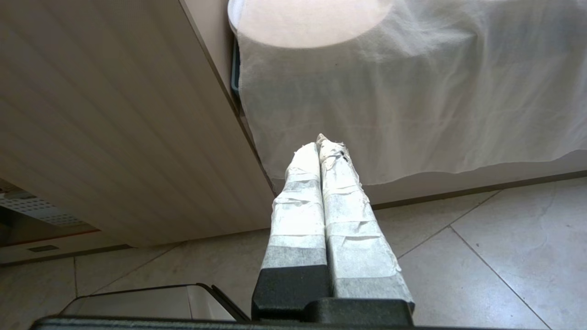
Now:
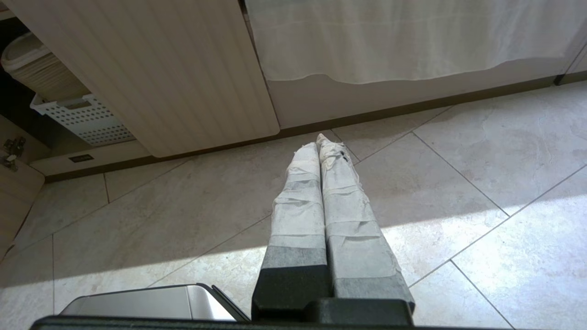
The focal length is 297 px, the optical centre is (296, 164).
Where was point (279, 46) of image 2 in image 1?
[287, 148]
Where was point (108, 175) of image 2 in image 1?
[79, 261]
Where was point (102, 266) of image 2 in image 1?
out of view
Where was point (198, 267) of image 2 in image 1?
out of view
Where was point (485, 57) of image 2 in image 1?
[555, 151]
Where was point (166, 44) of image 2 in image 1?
[133, 152]
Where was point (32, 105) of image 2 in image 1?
out of view
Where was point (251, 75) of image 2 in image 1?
[249, 177]
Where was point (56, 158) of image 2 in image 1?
[12, 247]
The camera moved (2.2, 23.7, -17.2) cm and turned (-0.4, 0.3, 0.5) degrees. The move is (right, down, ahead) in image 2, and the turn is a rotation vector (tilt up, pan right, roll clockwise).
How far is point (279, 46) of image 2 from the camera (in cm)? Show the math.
Match in image 1: (287, 148)
Lens distortion: small
With the camera's turn undone = (287, 148) rotated by (0.4, -0.3, -0.5) degrees = (285, 146)
Disparity in y = 146 - 46 = 100 px
Pixels from centre = 146 - 164 = -18 px
Depth = (focal length * move down - pixels from centre * move ahead) / disparity = (297 * 23.7 - (-18) * (-17.2)) / 100 = (7038.9 - 309.6) / 100 = 6729.3 / 100 = 67.3 cm
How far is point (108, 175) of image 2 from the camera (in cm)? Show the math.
Match in image 1: (79, 261)
Lens distortion: small
With the camera's turn undone = (79, 261) rotated by (0.4, -0.3, -0.5) degrees = (78, 261)
Disparity in y = 261 - 175 = 86 px
Pixels from centre = 261 - 164 = 97 px
Depth = (focal length * move down - pixels from centre * move ahead) / disparity = (297 * 23.7 - 97 * (-17.2)) / 86 = (7038.9 - (-1668.4)) / 86 = 8707.3 / 86 = 101.2 cm
